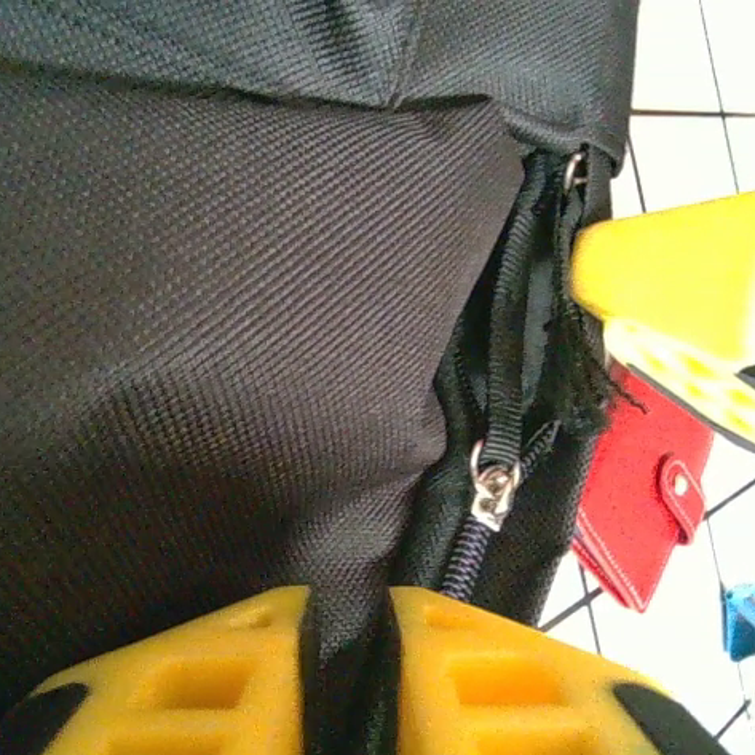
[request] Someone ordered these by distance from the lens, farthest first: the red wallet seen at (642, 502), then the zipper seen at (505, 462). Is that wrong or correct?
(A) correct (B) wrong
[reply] (A) correct
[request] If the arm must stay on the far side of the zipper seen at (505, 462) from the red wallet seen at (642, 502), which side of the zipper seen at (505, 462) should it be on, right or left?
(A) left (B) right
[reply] (A) left
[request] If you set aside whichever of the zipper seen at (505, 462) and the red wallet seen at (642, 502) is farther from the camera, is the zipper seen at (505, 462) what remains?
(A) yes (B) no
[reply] (A) yes
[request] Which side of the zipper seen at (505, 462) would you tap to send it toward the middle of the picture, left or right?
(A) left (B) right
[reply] (B) right
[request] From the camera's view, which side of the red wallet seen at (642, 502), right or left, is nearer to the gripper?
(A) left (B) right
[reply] (A) left
